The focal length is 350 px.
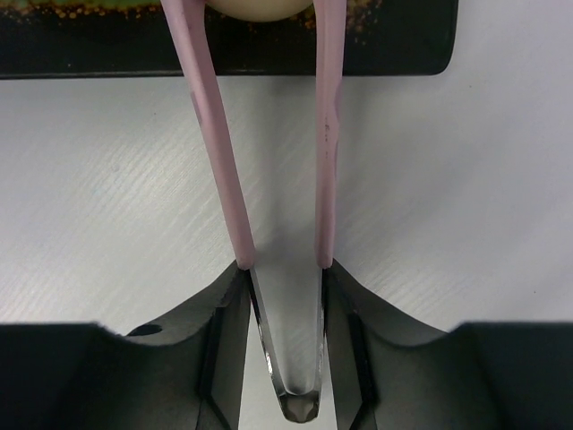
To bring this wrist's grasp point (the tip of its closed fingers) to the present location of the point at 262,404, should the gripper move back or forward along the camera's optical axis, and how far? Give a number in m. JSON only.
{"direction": "forward", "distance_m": 0.020}

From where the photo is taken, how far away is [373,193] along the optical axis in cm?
14.3

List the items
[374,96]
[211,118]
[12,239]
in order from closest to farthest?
[211,118] < [374,96] < [12,239]

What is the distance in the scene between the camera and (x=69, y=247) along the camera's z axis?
15.4cm

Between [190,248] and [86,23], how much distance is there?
89 mm

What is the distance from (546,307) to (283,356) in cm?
11.8

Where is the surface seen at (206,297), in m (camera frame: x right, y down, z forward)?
(-0.024, 0.022, 0.099)

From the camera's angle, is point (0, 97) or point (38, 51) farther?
point (0, 97)

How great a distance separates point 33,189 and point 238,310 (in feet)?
0.36

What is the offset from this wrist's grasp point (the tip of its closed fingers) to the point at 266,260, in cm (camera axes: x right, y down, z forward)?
(-0.8, -0.2, 0.2)

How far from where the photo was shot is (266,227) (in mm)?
148

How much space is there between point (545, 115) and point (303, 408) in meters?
0.16

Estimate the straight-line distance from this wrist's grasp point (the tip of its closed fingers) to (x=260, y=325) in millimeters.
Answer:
33

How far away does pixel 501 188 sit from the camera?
140mm

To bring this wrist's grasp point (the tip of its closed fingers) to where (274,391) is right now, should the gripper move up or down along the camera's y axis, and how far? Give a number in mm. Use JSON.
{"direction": "down", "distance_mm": 64}

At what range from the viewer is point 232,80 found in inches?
5.32

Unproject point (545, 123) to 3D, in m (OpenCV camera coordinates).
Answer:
(0.098, -0.037, 0.133)

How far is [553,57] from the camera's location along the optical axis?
0.13 m

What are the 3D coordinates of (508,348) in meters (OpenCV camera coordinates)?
(0.021, 0.012, 0.033)

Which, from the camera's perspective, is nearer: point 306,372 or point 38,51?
point 38,51

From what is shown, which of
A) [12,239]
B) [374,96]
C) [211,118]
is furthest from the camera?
[12,239]

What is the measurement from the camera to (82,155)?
144 mm

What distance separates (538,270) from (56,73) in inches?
7.78

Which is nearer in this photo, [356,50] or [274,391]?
[356,50]

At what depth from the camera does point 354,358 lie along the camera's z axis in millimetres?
76

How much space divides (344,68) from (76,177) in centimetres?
11.7

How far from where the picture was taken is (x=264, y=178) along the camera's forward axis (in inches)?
5.64
